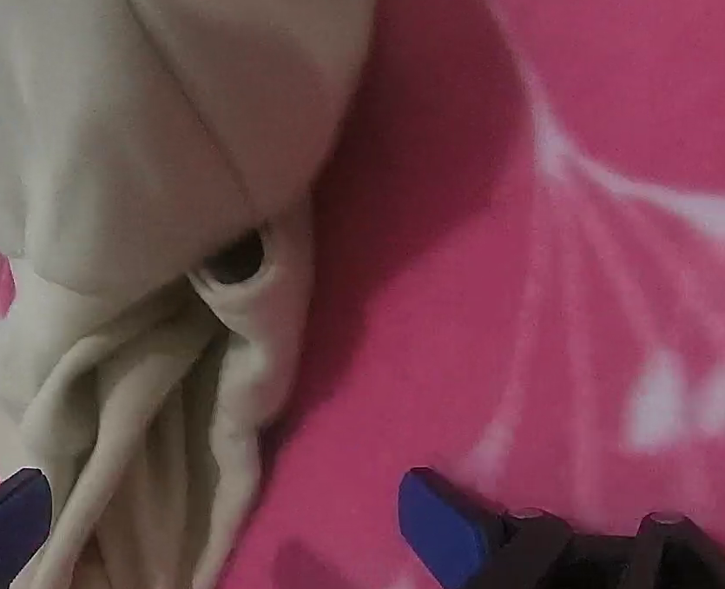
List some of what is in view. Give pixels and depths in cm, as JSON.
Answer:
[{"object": "blanket", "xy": [623, 163], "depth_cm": 15.3}]

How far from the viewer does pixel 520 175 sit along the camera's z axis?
7.02 inches

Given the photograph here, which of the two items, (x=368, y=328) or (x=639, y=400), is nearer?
(x=639, y=400)

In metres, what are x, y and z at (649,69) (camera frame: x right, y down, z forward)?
(0.077, -0.058, 0.151)

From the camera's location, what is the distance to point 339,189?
0.795 feet

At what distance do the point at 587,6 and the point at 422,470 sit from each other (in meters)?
0.139

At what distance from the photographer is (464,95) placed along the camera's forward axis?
7.99 inches

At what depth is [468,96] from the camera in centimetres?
20.2

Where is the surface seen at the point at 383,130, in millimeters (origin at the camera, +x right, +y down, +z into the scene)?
(9, -59, 231)

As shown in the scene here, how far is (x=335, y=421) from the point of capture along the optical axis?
213 millimetres

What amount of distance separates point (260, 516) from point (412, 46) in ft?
0.598

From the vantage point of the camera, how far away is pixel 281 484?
22.5cm

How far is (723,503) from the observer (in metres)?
0.112

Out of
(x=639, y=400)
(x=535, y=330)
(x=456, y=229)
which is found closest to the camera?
(x=639, y=400)

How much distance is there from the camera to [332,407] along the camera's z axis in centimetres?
21.5

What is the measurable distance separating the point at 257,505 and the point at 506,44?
0.183m

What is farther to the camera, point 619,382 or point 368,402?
point 368,402

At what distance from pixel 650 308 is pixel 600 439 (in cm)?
3.1
